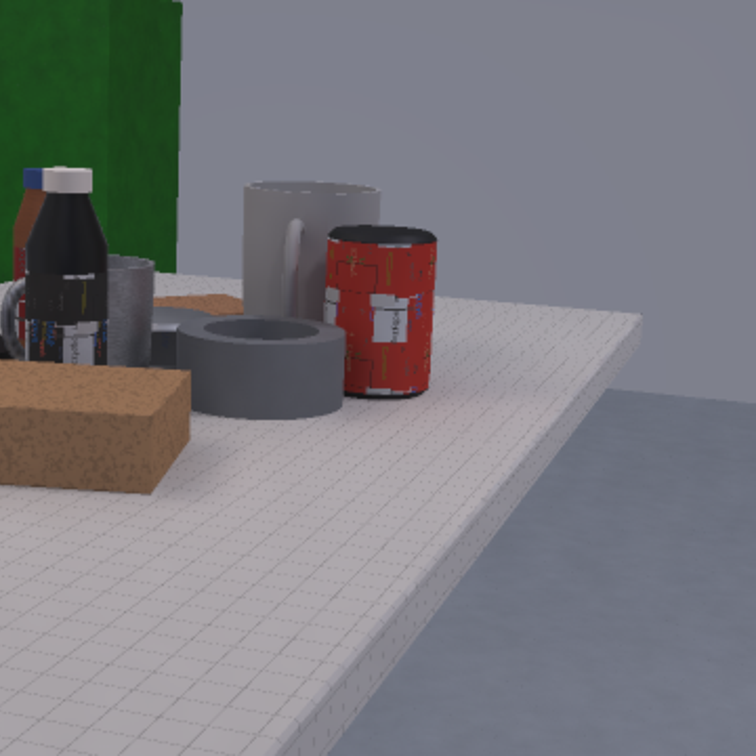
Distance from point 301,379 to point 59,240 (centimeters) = 17.3 centimetres
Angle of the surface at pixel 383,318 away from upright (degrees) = 0 degrees
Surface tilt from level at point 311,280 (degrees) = 88 degrees
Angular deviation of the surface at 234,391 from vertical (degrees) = 0 degrees
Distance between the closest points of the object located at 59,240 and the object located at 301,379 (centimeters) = 5.1 centimetres
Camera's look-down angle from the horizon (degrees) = 11 degrees
